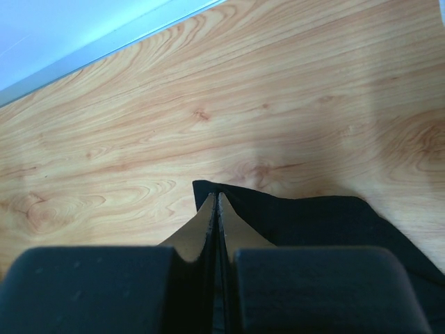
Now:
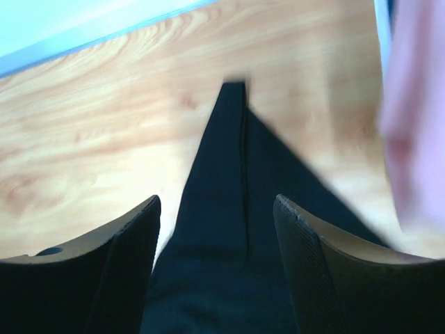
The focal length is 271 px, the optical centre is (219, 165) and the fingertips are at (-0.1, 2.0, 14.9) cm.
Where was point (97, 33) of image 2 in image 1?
[112, 45]
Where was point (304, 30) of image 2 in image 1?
[340, 21]
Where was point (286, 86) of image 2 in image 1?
[315, 89]
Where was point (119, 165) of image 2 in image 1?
[129, 184]
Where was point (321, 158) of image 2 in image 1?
[362, 181]
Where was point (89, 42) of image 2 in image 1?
[104, 55]
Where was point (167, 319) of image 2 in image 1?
out of view
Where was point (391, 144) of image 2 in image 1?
out of view
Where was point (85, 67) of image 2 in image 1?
[98, 80]
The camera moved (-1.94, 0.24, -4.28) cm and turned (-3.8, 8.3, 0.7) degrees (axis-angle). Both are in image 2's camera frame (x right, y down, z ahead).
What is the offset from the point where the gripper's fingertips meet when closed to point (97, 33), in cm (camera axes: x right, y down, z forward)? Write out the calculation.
Match in image 1: (112, 45)
Lens distortion: small
With the camera's turn undone = (112, 45) rotated by (3.8, -8.3, -0.7) degrees = (57, 15)
Disparity in x = 57 - 97 = -40 px
Pixels from centre = 57 - 219 = -162 px
Depth = (focal length · move right - pixels from centre · move ahead) / disparity = (271 · (-1.94) - (-162) · (-4.28)) / (-40) = (-525.74 - 693.36) / (-40) = -1219.1 / (-40) = 30.5 cm
Right of the camera ≈ -13.9 cm
Down from the camera ≈ -15.2 cm
From the fingertips = (right, down, depth) - fingertips = (-13.9, -15.2, 30.5) - (-0.1, 2.0, 14.9) = (-13.8, -17.2, 15.6) cm
Between the fingers? no
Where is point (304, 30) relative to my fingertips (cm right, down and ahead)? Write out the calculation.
Match in image 1: (340, 21)
Lens distortion: small
With the camera's turn undone = (340, 21) rotated by (3.8, -8.3, -0.7) degrees = (297, 4)
Disparity in y = 4 - 30 = -26 px
Pixels from centre = 4 - 165 = -161 px
Depth = (focal length · move down - pixels from centre · move ahead) / disparity = (271 · 0.24 - (-161) · (-4.28)) / (-26) = (65.04 - 689.08) / (-26) = -624.04 / (-26) = 24.0 cm
Right of the camera ≈ 7.7 cm
Down from the camera ≈ -12.1 cm
From the fingertips = (right, down, depth) - fingertips = (7.7, -12.1, 24.0) - (-0.1, 2.0, 14.9) = (7.8, -14.1, 9.1) cm
Between the fingers? no
